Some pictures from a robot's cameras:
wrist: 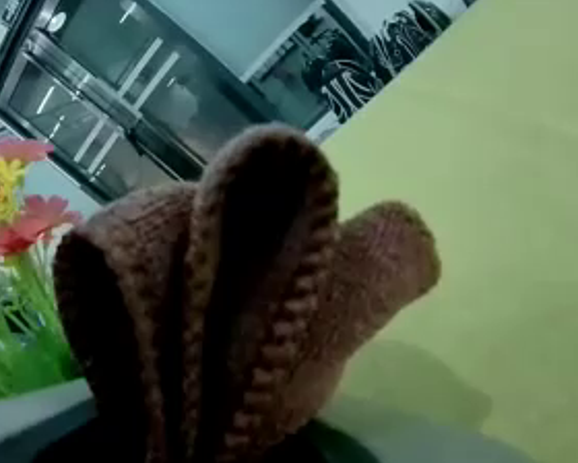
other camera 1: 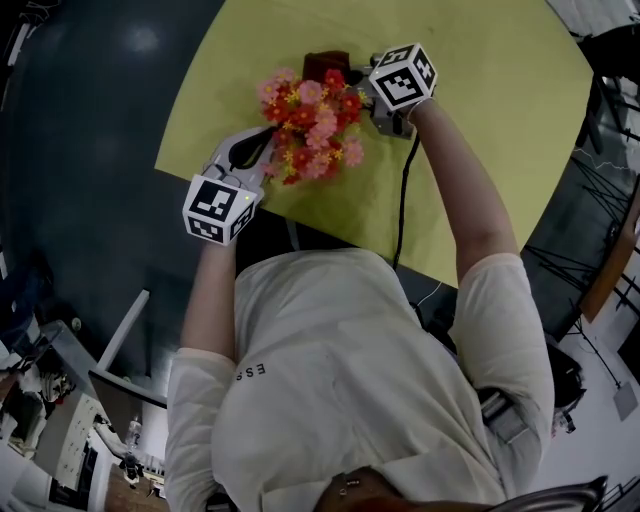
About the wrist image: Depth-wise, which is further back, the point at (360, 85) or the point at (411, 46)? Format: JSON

{"value": "point at (360, 85)"}

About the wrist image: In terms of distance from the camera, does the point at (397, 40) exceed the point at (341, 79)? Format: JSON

{"value": false}

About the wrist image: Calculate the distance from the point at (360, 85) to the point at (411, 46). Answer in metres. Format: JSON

{"value_m": 0.40}

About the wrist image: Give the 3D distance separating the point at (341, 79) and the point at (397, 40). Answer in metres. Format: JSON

{"value_m": 0.41}

